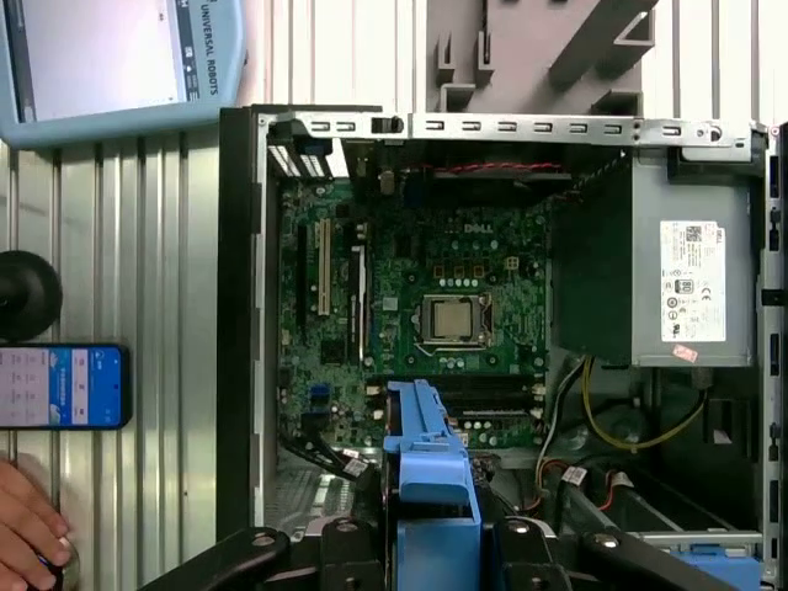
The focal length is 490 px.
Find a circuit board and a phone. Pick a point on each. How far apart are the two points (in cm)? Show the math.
Circuit board: at (400, 289), depth ~ 44.6 cm
Phone: at (56, 387), depth ~ 44.1 cm
Offset in the image plane ~ 32.8 cm
Depth offset = 44.6 - 44.1 = 0.5 cm
Total distance = sqrt(offset in the image plane**2 + depth offset**2) = sqrt(32.8**2 + 0.5**2) = 32.8 cm
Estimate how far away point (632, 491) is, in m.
0.385
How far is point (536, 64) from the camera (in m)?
0.458
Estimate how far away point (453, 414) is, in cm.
43.5
